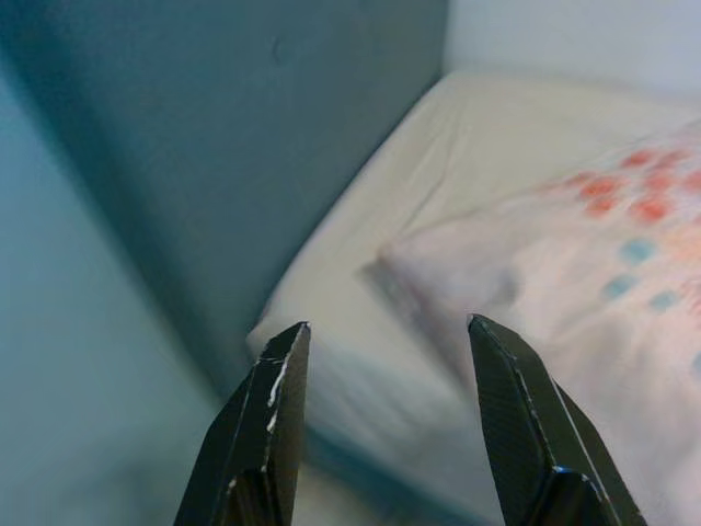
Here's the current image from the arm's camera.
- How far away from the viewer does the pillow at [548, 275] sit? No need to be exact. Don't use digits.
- thirty-nine centimetres
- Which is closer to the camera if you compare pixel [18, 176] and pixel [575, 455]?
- pixel [575, 455]
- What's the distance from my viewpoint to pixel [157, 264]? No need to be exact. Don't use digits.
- forty-one centimetres
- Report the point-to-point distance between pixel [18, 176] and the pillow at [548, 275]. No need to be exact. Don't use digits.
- forty-five centimetres
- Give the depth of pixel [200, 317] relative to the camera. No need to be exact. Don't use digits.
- forty-seven centimetres
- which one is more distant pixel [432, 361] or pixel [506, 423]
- pixel [432, 361]
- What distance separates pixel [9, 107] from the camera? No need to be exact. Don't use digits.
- thirty-three centimetres
